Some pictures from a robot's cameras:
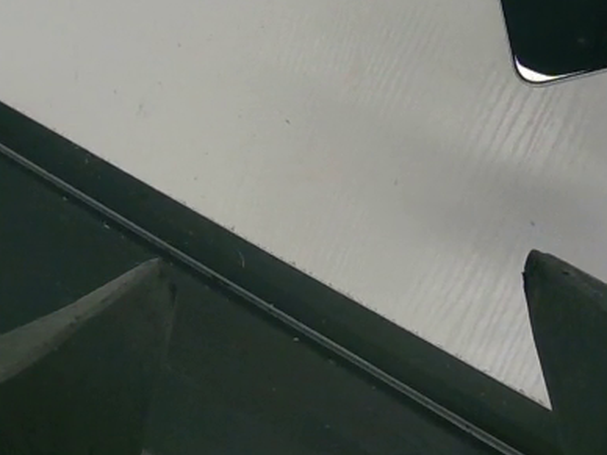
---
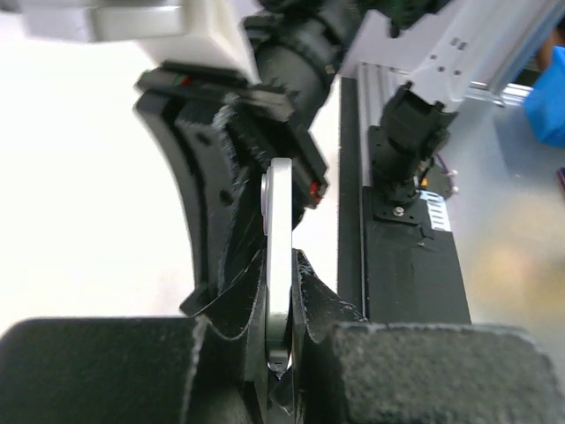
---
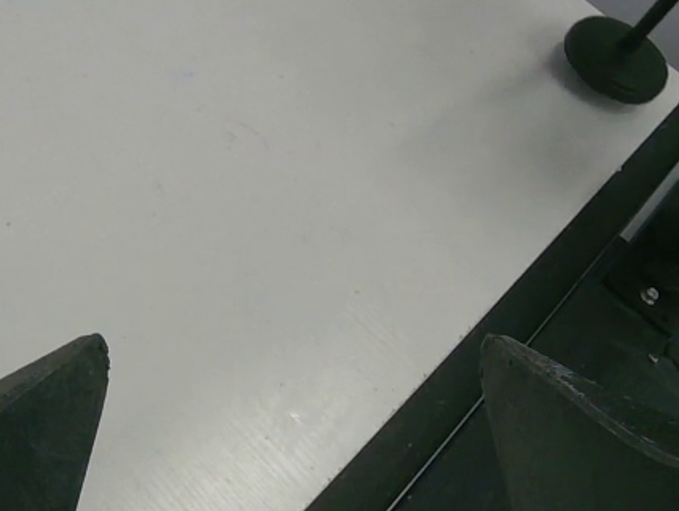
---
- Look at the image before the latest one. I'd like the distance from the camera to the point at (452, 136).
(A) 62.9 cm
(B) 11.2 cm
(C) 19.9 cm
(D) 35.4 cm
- A
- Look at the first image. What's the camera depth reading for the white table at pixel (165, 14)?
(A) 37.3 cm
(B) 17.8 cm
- A
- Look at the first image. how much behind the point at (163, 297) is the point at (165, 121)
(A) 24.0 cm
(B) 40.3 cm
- A
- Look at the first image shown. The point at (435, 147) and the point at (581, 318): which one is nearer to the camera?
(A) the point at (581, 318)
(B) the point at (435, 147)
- A
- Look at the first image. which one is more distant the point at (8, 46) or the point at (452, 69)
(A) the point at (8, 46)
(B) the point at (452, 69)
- A
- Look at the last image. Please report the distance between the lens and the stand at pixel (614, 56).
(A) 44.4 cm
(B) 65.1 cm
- B
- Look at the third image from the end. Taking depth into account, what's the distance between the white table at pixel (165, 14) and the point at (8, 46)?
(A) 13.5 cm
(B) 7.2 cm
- A
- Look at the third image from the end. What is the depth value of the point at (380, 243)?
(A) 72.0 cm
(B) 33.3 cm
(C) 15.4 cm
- B
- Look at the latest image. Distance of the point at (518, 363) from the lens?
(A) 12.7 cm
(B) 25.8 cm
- A
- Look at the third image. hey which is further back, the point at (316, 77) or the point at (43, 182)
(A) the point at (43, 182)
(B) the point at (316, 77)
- B
